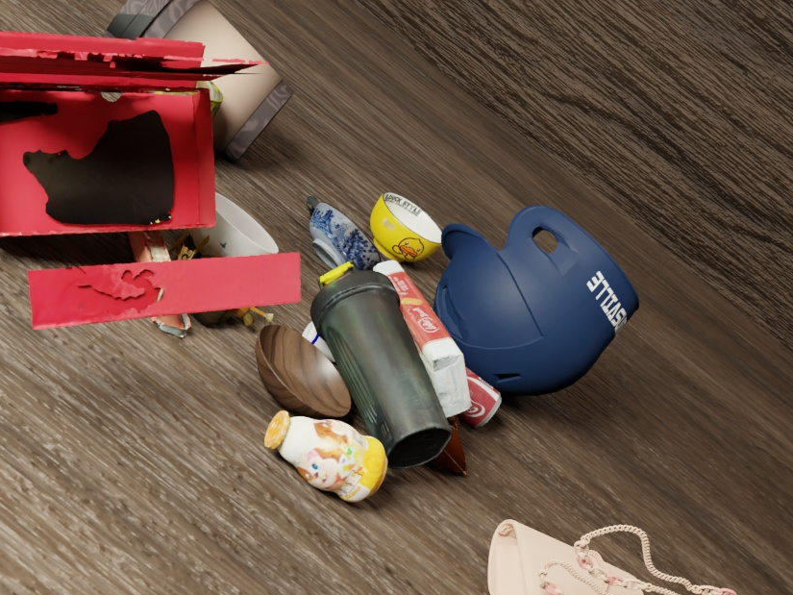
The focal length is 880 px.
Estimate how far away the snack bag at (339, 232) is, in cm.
121.9
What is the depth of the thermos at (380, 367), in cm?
88.8
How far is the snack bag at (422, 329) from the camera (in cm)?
97.3
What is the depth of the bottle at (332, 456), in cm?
78.6
